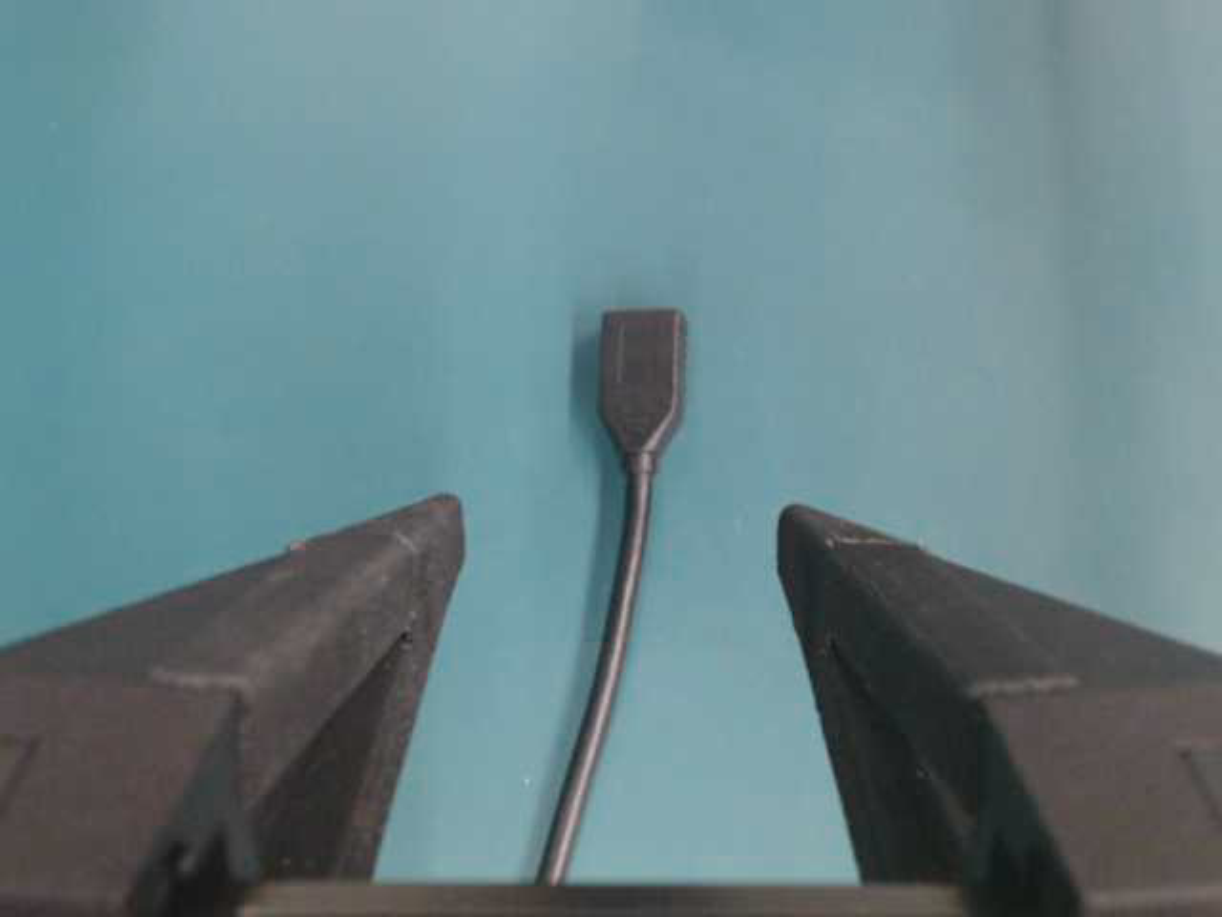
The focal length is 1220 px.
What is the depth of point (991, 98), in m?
0.29
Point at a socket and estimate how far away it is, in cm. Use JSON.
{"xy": [644, 373], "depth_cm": 27.5}
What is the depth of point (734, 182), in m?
0.30
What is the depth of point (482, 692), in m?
0.28
